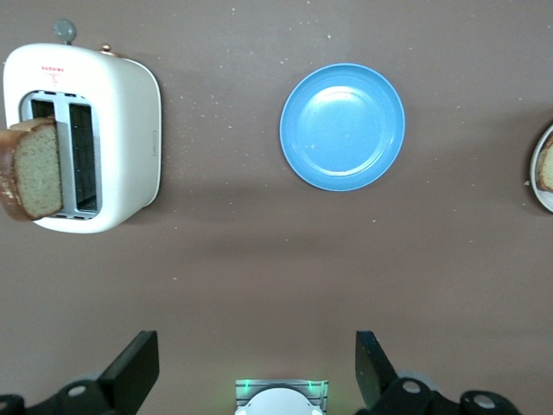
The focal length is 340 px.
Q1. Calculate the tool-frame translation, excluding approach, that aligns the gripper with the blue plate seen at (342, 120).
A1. The sideways and vertical offset from the gripper's axis to the blue plate seen at (342, 120) is 0.111 m to the right and 0.175 m up.

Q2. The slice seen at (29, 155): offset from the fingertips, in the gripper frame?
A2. The TCP reaches the slice seen at (29, 155) after a tool-frame translation of 0.249 m to the left, 0.104 m up and 0.188 m forward.

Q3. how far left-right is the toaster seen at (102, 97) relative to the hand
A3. Laterally, the toaster lies away from the gripper tips by 0.189 m to the left.

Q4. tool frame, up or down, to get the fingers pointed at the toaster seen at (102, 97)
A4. For pointing at the toaster seen at (102, 97), the required vertical shift in the end effector's frame is up.

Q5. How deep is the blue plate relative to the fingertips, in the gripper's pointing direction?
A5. In the pointing direction, the distance still to close between the jaws and the blue plate is 0.393 m.

